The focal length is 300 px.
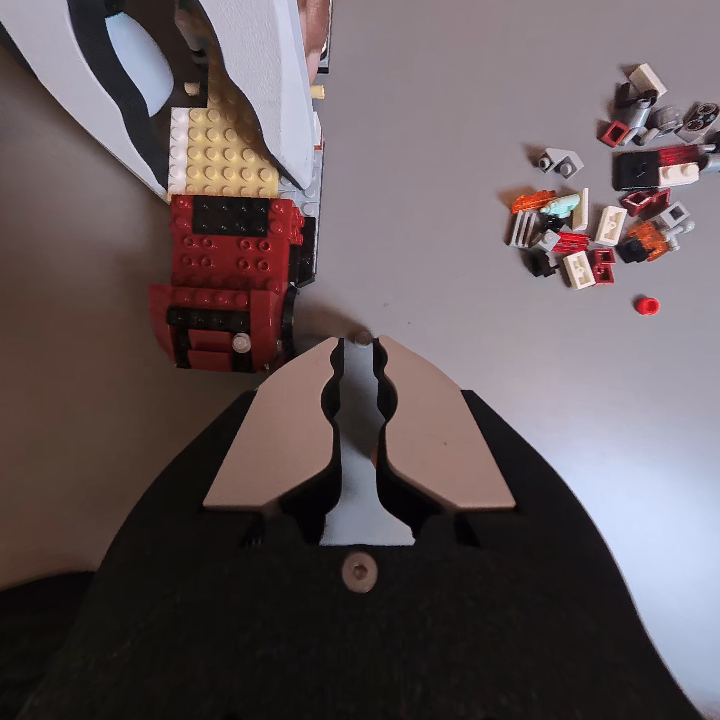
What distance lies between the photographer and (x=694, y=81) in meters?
0.14

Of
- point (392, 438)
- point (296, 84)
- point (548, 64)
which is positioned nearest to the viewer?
point (392, 438)

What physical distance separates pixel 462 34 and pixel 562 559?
209 millimetres

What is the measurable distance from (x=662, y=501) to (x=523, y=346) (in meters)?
0.10

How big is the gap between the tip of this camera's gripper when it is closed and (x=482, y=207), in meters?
0.09

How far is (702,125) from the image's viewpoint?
13.3 centimetres

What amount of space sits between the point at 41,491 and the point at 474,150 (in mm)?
283

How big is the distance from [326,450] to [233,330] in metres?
0.07

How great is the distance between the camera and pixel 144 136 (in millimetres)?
123

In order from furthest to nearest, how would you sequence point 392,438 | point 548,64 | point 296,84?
point 548,64 > point 296,84 > point 392,438

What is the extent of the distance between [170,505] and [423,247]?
5.46 inches

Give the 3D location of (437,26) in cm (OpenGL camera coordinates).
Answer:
(3.7, 15.7, -14.3)

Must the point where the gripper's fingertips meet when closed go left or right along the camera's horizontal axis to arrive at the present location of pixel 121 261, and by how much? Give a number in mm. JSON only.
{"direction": "left", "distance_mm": 122}

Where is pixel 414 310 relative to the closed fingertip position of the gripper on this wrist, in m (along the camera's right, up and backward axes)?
(0.027, 0.016, -0.004)

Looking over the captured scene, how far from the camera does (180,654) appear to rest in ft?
0.14

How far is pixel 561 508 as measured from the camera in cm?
6.3

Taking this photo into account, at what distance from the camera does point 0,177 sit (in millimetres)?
157

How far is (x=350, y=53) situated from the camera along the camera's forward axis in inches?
5.72

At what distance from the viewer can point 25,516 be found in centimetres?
16.3

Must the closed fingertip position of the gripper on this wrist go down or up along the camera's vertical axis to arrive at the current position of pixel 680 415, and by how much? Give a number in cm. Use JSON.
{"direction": "down", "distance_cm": 3.4}

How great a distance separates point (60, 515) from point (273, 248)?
183mm

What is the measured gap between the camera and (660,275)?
0.14 m

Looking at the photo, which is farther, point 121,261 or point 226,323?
point 121,261

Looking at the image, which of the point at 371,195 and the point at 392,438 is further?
the point at 371,195

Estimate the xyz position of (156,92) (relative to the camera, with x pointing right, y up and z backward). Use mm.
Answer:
(-91, 120, -135)

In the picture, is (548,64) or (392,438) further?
(548,64)

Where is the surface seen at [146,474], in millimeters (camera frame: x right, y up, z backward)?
(-112, -60, -158)
